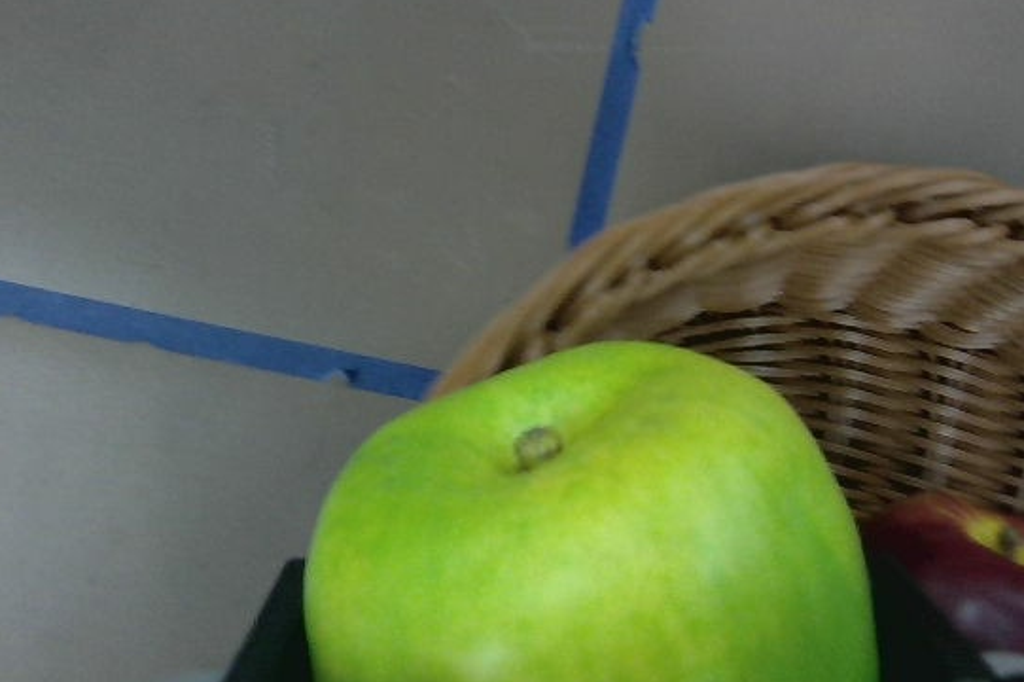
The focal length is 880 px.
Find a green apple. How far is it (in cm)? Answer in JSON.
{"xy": [608, 531], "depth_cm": 11.1}
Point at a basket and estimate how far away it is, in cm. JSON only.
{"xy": [926, 309], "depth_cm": 23.8}
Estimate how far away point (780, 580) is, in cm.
11.1
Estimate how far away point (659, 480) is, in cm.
11.5
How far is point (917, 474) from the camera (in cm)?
25.6
